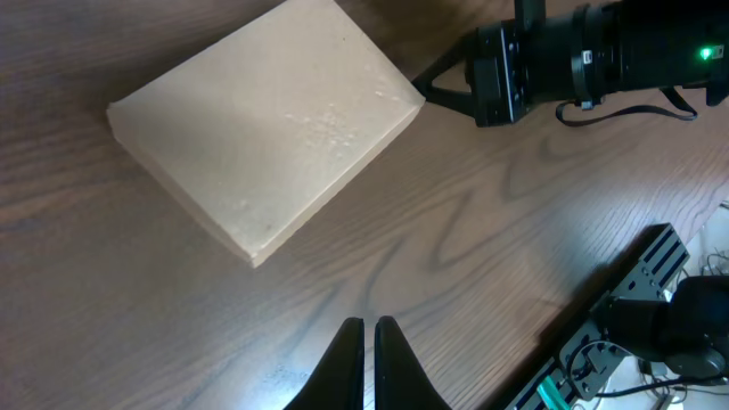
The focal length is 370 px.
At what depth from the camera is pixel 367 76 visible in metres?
0.304

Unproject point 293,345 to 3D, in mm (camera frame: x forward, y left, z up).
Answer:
(342, 69, -130)

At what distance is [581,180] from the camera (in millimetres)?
518

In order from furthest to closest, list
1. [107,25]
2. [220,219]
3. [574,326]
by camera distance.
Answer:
[574,326], [107,25], [220,219]

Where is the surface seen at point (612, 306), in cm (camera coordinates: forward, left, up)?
(43.9, -29.4, -12.1)

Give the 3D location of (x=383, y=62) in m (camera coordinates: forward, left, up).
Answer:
(0.315, -0.014, 0.123)

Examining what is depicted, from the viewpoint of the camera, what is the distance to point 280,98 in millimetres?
275

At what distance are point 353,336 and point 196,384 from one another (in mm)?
295

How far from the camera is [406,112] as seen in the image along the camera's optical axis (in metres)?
0.309

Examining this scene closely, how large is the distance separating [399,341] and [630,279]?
0.519m

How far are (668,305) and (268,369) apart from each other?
414 millimetres

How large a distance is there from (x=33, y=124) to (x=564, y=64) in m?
0.408

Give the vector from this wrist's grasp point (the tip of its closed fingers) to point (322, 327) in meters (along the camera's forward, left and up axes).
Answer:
(0.259, 0.042, -0.083)

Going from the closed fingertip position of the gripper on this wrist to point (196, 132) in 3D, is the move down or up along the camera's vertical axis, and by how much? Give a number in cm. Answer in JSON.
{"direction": "up", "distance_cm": 8.3}

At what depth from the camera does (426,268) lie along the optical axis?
0.406 metres

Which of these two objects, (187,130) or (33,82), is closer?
(187,130)

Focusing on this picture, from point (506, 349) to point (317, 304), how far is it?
22.7 centimetres

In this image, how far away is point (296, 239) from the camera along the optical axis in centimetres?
36.2

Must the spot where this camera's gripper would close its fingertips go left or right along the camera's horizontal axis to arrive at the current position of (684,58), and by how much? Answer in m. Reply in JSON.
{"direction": "right", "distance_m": 0.173}

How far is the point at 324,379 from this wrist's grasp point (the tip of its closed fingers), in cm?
3.3

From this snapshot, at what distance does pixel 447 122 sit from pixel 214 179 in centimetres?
30.1

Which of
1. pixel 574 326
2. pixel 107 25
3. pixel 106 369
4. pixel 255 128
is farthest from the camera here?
pixel 574 326

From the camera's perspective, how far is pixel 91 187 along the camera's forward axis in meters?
0.310

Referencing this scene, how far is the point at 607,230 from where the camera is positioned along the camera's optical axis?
51.7 cm

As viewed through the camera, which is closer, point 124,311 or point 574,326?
point 124,311

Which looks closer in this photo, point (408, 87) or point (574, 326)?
point (408, 87)

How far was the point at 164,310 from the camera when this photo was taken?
311 millimetres
